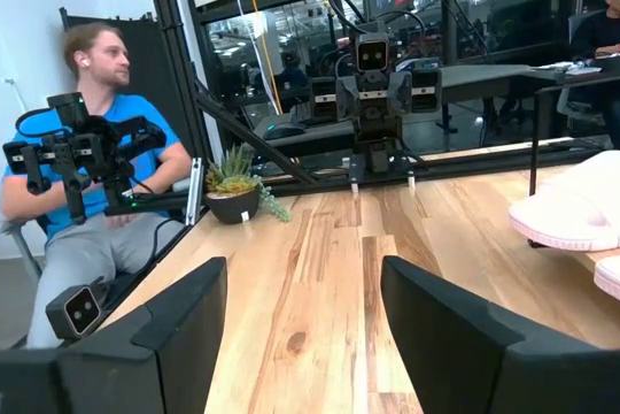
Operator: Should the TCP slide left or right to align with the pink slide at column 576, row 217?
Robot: The pink slide at column 576, row 217? right.
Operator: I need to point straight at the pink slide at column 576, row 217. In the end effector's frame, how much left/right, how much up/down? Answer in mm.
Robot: It's 282 millimeters right and 79 millimeters down in the gripper's frame.
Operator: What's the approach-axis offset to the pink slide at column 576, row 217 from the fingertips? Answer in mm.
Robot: Looks like 237 millimeters.
